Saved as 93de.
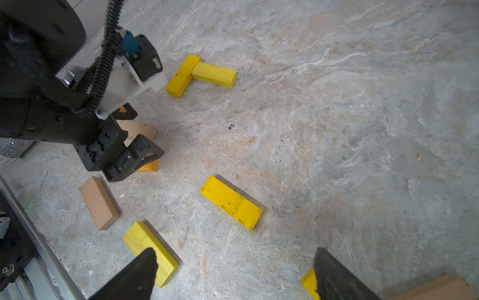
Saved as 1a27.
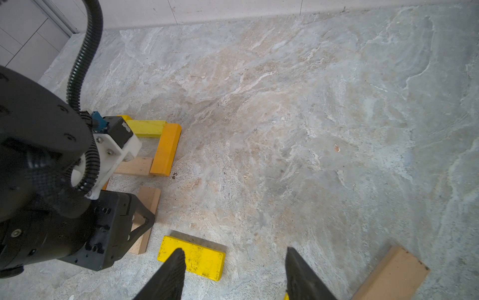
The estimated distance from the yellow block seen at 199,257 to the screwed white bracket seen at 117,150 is 162 millimeters.
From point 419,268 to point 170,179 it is 338 millimeters.
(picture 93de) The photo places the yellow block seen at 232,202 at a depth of 239 millimeters.
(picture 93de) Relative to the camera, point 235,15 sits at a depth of 398 millimeters.
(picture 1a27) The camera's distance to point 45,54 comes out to 549 millimeters.
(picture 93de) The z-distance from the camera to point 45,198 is 328 millimeters.
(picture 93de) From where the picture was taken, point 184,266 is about 236 millimeters away.
